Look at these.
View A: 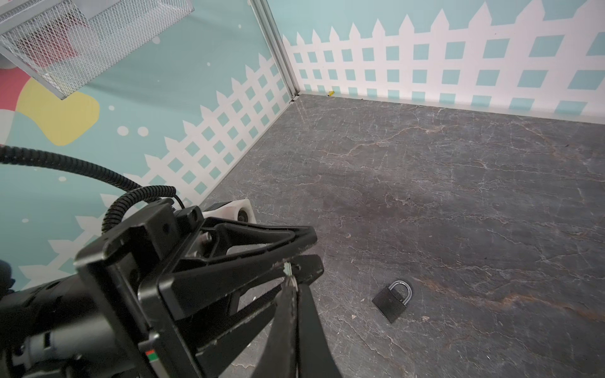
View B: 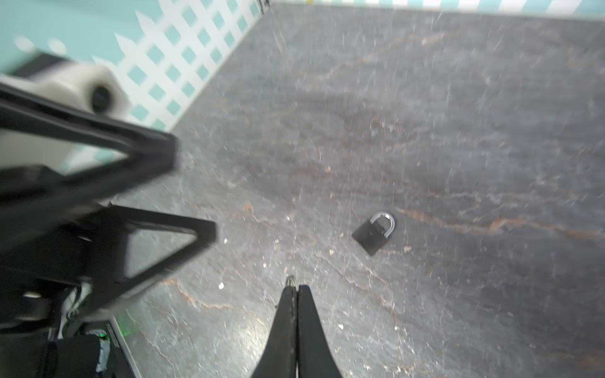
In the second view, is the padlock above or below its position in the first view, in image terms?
above
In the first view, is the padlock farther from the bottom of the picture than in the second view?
no
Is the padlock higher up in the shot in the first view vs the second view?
no
